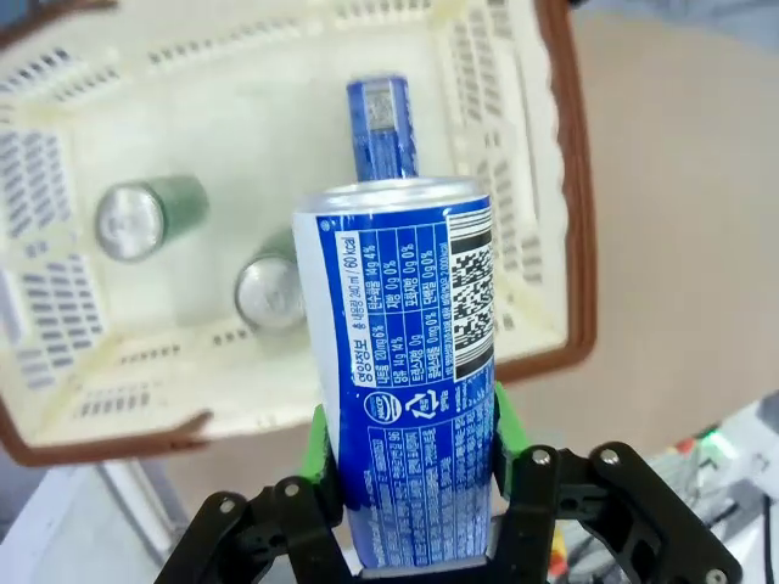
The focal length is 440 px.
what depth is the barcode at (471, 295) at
around 10.5 centimeters
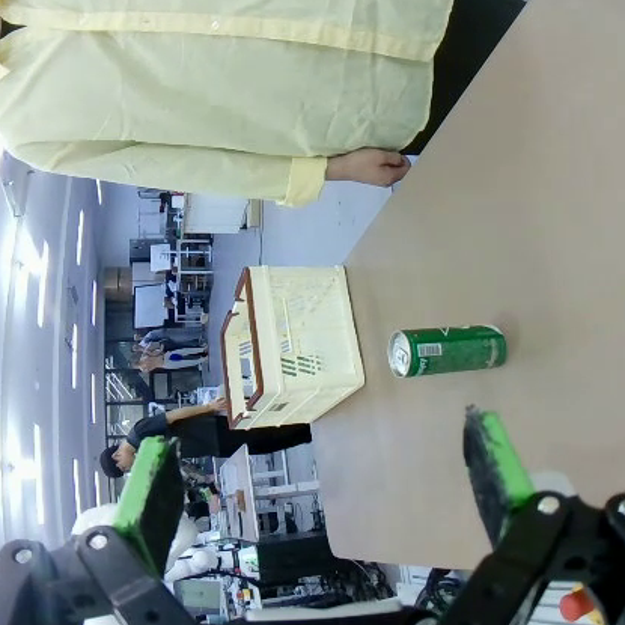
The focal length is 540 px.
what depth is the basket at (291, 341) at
around 98.5 centimeters
